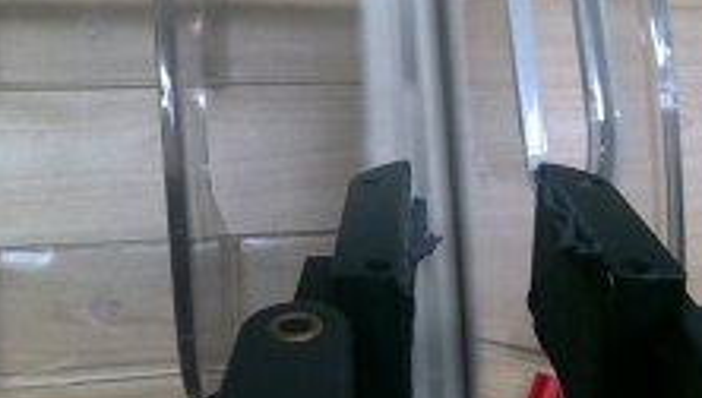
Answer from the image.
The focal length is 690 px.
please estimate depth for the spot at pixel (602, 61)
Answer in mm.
125 mm
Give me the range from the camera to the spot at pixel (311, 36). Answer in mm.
259 mm
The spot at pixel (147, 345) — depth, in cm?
23.6 cm
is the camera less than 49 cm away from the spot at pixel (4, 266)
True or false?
True
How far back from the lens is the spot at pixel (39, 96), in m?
0.247 m
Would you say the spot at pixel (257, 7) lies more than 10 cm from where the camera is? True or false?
True
